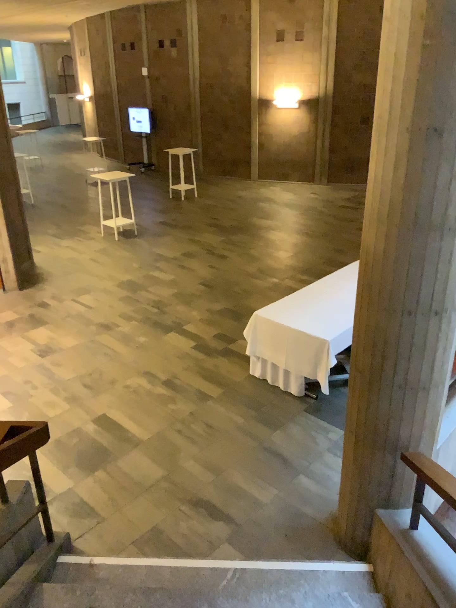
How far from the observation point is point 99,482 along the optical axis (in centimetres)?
389

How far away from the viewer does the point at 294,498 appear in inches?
147

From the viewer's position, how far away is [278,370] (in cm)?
496

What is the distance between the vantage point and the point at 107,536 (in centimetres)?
339

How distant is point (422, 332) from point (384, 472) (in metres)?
0.93

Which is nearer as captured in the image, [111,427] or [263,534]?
[263,534]

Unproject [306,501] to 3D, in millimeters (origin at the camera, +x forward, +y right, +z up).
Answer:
(3707, 580, -1488)

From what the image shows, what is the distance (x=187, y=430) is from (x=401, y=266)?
273 centimetres

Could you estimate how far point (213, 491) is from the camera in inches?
150

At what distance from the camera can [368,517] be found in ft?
10.1

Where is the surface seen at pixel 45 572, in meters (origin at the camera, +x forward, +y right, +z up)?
(2.92, -1.04, -1.58)

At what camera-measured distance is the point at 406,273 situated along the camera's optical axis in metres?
2.41

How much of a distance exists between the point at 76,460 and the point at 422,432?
2.72 m

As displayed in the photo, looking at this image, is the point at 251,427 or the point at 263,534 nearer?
the point at 263,534

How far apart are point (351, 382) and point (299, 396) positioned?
208 centimetres

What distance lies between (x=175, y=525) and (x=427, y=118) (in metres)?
2.96

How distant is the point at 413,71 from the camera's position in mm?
2102

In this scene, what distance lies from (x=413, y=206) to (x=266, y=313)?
2.79 metres

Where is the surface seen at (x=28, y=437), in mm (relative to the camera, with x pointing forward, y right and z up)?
(2879, -1126, -792)

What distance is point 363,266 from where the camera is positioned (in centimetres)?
256
